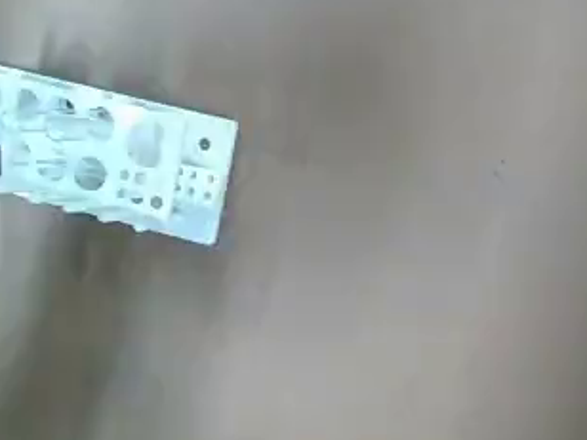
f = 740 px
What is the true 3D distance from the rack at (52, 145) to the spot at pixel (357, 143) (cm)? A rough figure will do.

about 22 centimeters

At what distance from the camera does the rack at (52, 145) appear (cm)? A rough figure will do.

about 56 centimeters

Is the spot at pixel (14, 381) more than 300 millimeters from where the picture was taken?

yes

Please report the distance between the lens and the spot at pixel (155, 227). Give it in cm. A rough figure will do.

about 60 centimeters

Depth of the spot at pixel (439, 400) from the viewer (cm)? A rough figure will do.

about 56 centimeters

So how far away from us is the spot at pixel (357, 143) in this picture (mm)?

about 557 millimeters

